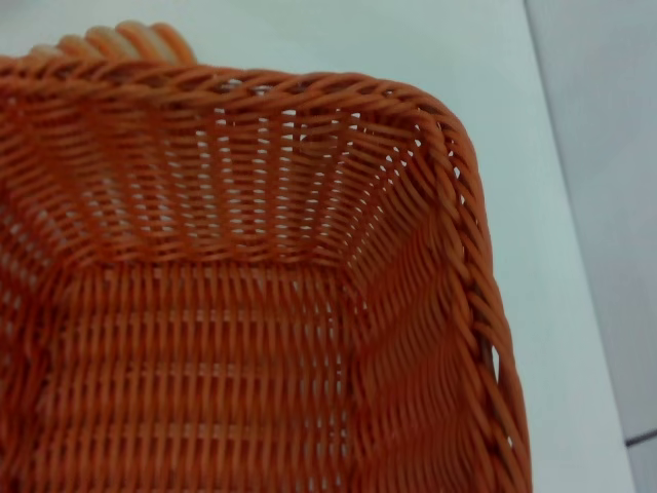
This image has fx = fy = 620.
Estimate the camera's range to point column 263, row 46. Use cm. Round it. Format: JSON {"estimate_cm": 42}
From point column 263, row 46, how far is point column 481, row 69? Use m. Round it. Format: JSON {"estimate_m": 0.18}
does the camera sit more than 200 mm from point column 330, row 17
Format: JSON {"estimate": true}
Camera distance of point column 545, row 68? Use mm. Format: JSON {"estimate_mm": 505}
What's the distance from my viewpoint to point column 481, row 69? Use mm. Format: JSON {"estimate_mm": 485}
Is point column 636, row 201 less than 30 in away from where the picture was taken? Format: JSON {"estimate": true}
